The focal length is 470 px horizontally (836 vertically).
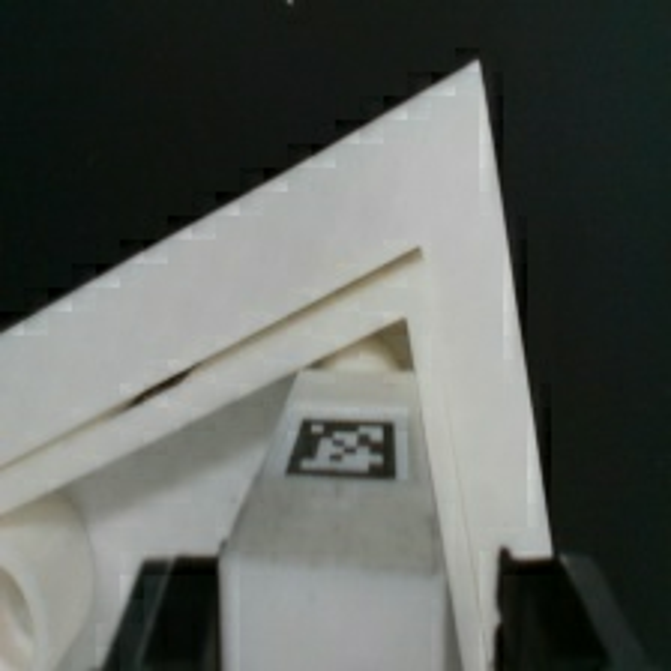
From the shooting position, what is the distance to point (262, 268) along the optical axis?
0.396 ft

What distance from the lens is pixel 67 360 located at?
0.130 metres

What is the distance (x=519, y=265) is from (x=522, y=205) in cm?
1.0

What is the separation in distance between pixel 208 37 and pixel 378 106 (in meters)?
0.054

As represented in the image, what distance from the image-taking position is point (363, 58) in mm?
141

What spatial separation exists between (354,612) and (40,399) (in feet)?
0.352

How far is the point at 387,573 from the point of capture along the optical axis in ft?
0.222

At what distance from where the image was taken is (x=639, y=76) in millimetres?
135

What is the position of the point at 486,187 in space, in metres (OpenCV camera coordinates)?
(0.035, -0.019, 0.114)

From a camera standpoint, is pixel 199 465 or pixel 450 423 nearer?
pixel 450 423

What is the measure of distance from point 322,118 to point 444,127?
4.4cm

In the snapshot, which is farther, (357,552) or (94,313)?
(94,313)

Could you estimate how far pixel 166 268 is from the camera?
0.123 meters

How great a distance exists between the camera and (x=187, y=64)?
5.78 inches

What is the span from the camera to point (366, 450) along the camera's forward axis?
3.20 inches

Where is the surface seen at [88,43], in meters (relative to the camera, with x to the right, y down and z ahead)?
(-0.079, -0.051, 0.149)

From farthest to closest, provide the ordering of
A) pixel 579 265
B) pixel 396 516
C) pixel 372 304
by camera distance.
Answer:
pixel 579 265 → pixel 372 304 → pixel 396 516

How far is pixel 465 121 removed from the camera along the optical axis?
0.113 metres

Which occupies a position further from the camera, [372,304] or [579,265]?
[579,265]

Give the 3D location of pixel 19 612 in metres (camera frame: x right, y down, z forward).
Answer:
(-0.109, 0.054, 0.160)

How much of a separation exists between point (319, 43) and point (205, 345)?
6.1 centimetres

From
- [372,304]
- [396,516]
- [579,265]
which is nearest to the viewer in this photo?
[396,516]

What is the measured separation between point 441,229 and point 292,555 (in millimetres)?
66
